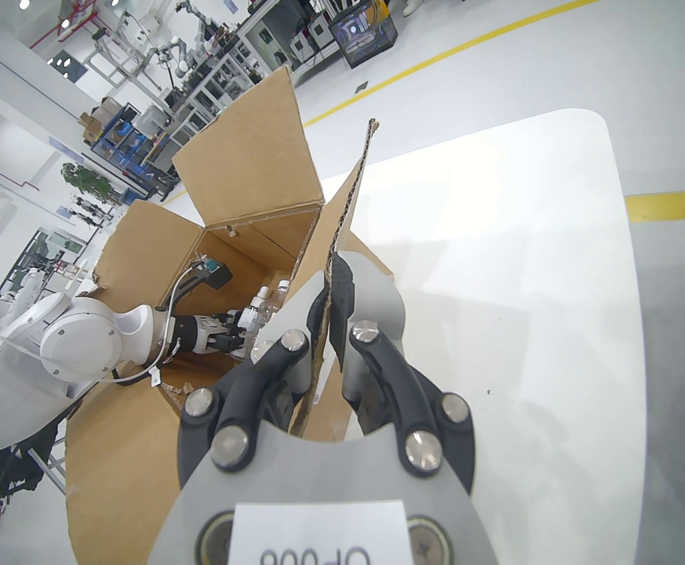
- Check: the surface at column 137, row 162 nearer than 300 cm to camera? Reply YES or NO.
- NO
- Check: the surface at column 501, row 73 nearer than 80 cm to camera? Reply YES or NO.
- NO
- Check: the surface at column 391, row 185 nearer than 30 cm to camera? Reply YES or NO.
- NO
